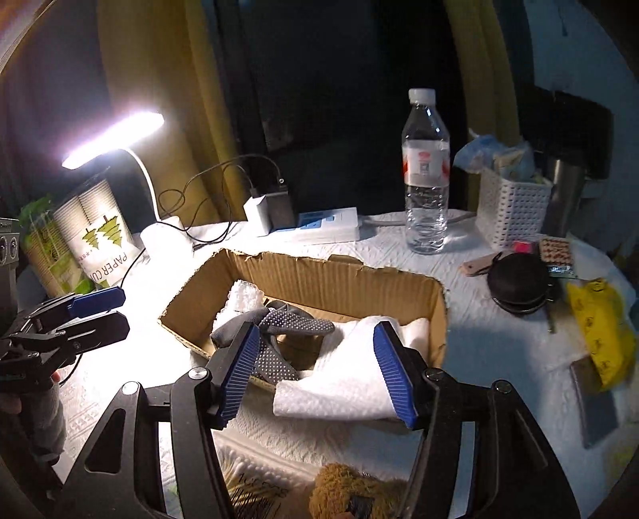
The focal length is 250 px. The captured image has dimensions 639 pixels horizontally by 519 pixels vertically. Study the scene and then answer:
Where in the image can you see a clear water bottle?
(425,175)

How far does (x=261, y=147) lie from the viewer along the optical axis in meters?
0.733

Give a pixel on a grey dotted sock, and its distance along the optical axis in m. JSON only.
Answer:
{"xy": [279, 323], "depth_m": 0.223}

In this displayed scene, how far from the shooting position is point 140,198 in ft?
1.728

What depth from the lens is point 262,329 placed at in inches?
8.58

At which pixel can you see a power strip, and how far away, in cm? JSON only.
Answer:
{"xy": [323, 227], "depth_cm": 38.5}

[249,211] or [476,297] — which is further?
[249,211]

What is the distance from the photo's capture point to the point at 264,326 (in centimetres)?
21.9

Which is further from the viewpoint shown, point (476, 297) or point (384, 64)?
point (384, 64)

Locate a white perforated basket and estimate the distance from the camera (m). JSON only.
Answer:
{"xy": [515, 215], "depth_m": 0.258}

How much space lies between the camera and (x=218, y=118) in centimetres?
46.4

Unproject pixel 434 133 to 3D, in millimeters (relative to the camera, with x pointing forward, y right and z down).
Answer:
(234, 137, -147)

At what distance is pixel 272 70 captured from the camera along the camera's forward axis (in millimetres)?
583

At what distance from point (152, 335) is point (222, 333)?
0.163 m

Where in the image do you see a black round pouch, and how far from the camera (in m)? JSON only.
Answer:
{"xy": [515, 283], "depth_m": 0.201}

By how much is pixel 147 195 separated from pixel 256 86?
46.1cm

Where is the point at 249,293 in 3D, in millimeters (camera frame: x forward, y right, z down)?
(259, -72, 35)

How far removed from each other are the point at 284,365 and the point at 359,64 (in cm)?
83.3

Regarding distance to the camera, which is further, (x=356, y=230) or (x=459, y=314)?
(x=356, y=230)

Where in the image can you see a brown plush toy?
(352, 495)

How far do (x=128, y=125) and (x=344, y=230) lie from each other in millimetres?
345

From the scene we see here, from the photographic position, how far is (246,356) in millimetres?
95

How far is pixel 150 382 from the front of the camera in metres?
0.219
